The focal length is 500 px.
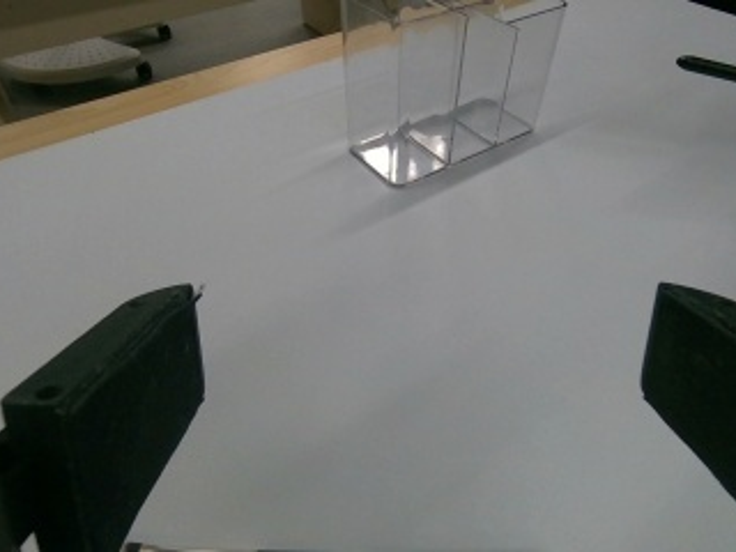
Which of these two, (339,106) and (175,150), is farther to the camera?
(339,106)

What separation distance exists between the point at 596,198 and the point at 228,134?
0.828ft

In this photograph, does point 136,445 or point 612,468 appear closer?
point 136,445

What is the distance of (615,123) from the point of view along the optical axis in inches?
14.28

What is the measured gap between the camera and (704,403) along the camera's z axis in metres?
0.078

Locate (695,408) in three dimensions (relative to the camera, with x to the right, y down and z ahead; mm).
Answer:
(53, 21, 80)

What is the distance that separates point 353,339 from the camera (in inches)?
9.22

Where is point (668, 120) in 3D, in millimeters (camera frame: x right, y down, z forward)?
(222, -115, 365)

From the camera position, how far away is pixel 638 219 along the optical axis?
290 mm

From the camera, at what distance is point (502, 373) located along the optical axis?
8.67 inches

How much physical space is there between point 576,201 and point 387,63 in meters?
0.140

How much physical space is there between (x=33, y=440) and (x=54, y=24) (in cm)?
144.4

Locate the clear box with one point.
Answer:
(451, 86)

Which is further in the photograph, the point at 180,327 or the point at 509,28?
the point at 509,28

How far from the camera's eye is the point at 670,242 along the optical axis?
0.276 meters

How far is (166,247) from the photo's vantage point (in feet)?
0.914

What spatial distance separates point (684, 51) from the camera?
444mm

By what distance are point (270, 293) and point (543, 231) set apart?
0.157 metres
